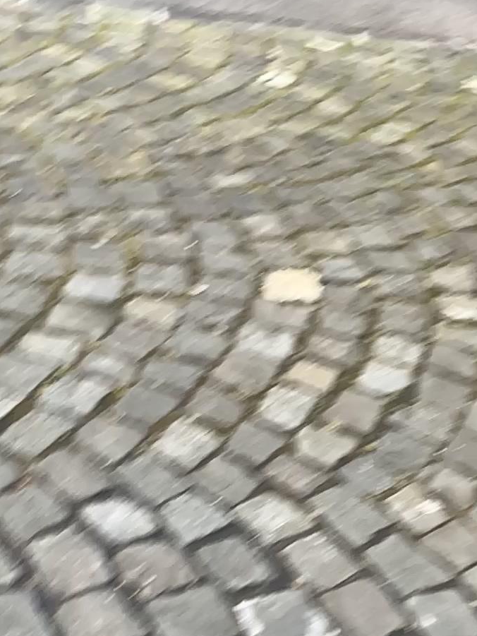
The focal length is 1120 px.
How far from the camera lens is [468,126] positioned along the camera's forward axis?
2842 mm

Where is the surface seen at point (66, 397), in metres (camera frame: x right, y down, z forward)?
(-0.25, 0.12, 1.67)

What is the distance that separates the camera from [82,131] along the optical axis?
8.25ft

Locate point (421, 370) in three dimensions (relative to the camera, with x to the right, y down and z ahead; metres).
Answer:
(0.30, 0.09, 1.85)

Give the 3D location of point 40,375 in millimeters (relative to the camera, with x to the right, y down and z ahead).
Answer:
(-295, 87, 1707)

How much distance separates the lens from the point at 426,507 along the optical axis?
1.54 meters

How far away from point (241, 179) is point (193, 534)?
3.62 feet

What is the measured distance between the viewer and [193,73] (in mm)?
2922

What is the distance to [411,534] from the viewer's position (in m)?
1.50

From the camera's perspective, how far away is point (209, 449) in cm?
161

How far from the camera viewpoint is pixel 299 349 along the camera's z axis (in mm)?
1857

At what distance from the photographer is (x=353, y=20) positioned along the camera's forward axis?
3.47m

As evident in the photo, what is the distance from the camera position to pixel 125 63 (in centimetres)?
292
